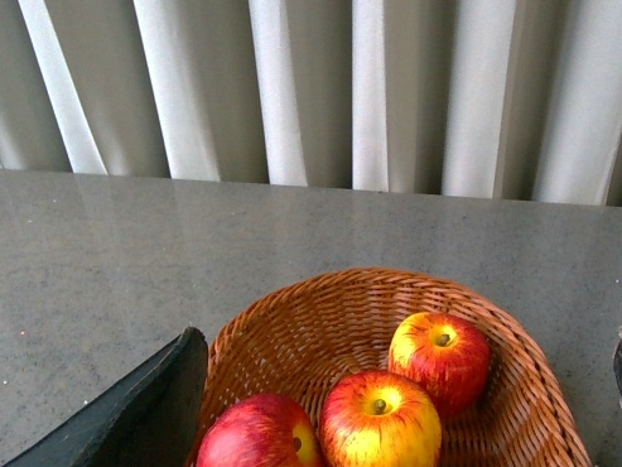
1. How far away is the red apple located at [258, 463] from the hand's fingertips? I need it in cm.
18.5
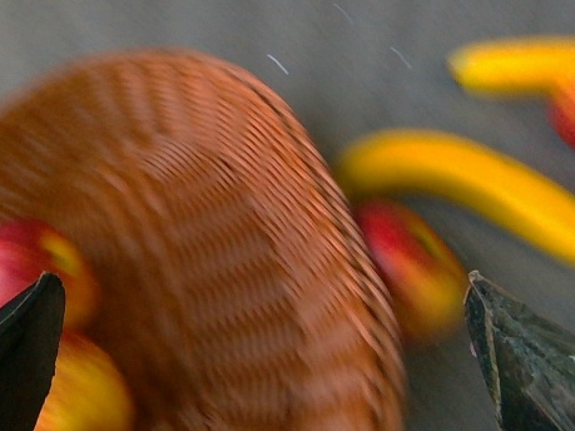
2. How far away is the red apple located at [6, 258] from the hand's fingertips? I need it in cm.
16.8
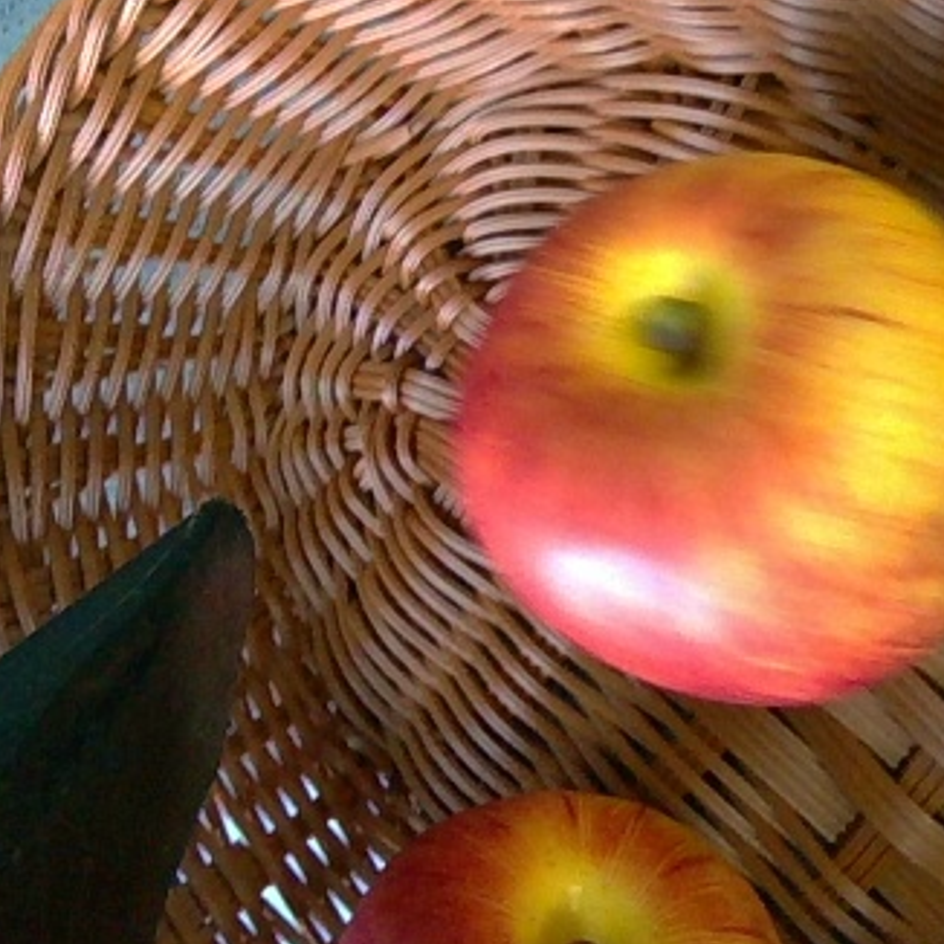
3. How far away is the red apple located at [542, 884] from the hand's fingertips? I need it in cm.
9.4
